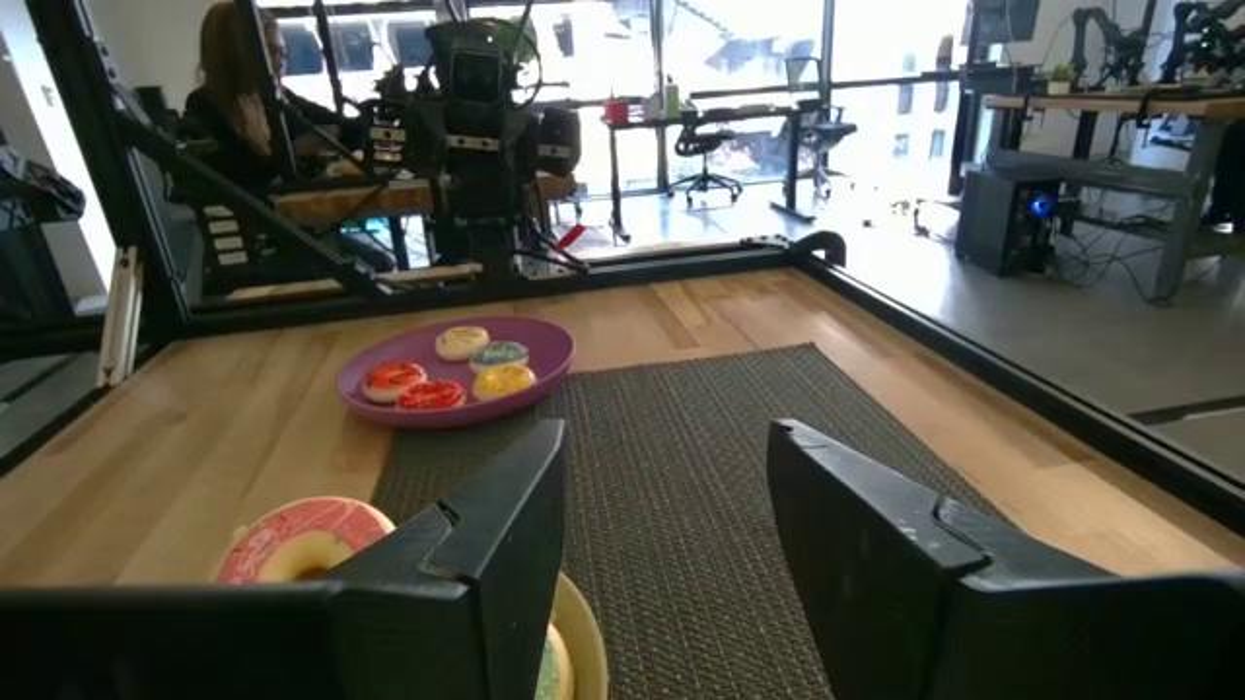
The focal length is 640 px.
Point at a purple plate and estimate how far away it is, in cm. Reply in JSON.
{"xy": [551, 343], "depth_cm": 57.3}
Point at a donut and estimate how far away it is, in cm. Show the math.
Position in the image: (463, 339)
Edge pixels: (436, 344), (487, 344)
Span in the image = 487 - 436 = 51 px
True span ≈ 4.7 cm
Depth = focal length × true span / span in the image = 640 × 4.7 / 51 = 59.0 cm
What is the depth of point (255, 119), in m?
1.52
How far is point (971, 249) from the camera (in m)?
3.42
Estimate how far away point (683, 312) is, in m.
0.67
